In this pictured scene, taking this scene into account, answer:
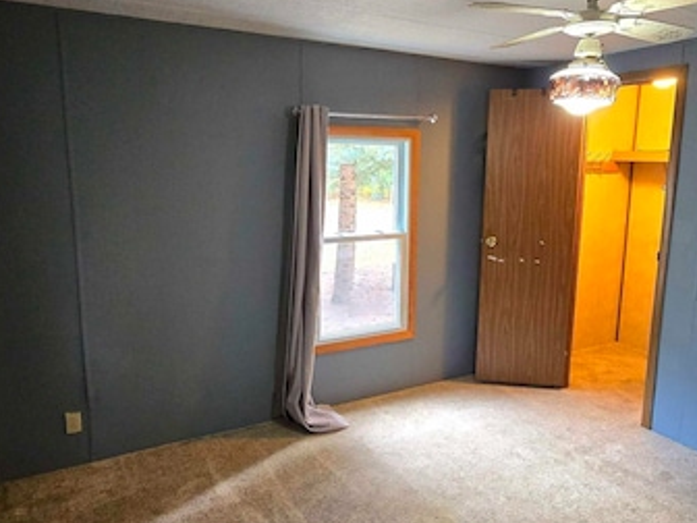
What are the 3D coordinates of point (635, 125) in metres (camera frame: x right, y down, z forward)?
(2.41, -1.14, 4.57)

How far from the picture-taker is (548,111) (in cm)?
376

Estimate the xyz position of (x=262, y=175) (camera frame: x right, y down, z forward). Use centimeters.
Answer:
(-49, -51, 329)

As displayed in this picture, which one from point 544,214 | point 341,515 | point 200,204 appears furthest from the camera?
point 544,214

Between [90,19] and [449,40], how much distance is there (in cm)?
190

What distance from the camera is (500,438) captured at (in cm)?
331

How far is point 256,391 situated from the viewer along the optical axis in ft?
11.5

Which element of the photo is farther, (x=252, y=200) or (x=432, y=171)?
(x=432, y=171)

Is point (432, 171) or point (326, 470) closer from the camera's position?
point (326, 470)

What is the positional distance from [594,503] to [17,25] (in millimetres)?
3513

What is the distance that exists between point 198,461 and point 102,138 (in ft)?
5.79

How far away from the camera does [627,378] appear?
13.9 feet

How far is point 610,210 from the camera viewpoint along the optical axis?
15.7 ft

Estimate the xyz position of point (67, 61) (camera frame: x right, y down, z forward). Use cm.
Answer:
(-134, -97, 274)

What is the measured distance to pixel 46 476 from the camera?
9.69ft

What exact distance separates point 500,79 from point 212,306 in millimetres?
2610

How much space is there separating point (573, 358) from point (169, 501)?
3447mm

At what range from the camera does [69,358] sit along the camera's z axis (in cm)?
294

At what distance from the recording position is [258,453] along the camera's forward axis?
3173 millimetres

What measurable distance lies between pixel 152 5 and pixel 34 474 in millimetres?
2400

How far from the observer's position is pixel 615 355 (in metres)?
4.76

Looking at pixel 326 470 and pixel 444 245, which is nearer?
pixel 326 470

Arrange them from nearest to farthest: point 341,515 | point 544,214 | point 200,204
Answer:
point 341,515 → point 200,204 → point 544,214
